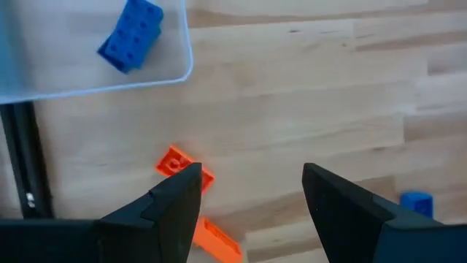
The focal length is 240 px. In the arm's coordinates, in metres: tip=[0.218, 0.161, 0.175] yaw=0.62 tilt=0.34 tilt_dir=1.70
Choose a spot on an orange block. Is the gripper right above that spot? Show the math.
Orange block: pixel (176, 160)
Spot straight below the gripper: (219, 141)
Offset right in the picture ≈ -0.051 m
Offset up in the picture ≈ -0.020 m
Picture right, in the arm's axes = (cos(yaw), sin(yaw)) = (cos(0.62), sin(0.62)) = (0.814, 0.581)
Picture up, in the arm's axes = (-sin(yaw), cos(yaw)) = (-0.581, 0.814)
Move = offset right × picture right + offset up × picture up = -0.051 × (0.814, 0.581) + (-0.020) × (-0.581, 0.814) = (-0.030, -0.046) m
Goal = tip + move = (0.218, 0.161) + (-0.030, -0.046) = (0.188, 0.115) m
Length of the move = √((-0.030)² + (-0.046)²) = 0.055 m
Lined up (within 0.02 m)? 0.055 ≥ 0.02, so no
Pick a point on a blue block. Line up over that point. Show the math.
Blue block: pixel (416, 200)
Spot straight below the gripper: (219, 141)
Offset right in the picture ≈ 0.273 m
Offset up in the picture ≈ -0.086 m
Picture right, in the arm's axes = (cos(yaw), sin(yaw)) = (cos(0.62), sin(0.62)) = (0.814, 0.581)
Picture up, in the arm's axes = (-sin(yaw), cos(yaw)) = (-0.581, 0.814)
Move = offset right × picture right + offset up × picture up = 0.273 × (0.814, 0.581) + (-0.086) × (-0.581, 0.814) = (0.272, 0.089) m
Goal = tip + move = (0.218, 0.161) + (0.272, 0.089) = (0.490, 0.250) m
Length of the move = √(0.272² + 0.089²) = 0.286 m
Already lined up (within 0.02 m)? 0.286 ≥ 0.02, so no
